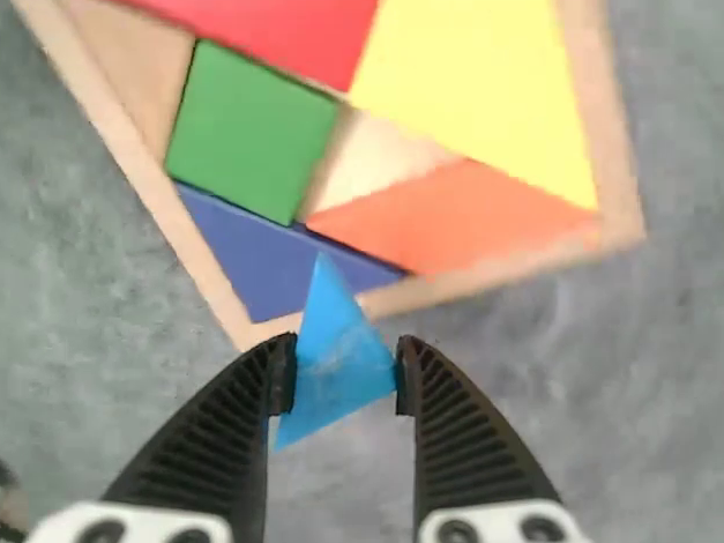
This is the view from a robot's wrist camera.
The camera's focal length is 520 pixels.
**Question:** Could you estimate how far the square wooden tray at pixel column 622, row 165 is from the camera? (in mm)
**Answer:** 128 mm.

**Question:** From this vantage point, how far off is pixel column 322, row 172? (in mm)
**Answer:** 142 mm.

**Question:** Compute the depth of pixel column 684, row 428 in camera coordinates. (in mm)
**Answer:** 178 mm.

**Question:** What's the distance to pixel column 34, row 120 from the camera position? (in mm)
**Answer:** 144 mm.

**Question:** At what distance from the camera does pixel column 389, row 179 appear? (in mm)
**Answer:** 142 mm.

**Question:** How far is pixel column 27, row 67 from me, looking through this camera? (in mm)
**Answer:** 138 mm.

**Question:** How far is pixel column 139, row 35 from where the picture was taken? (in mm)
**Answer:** 125 mm.

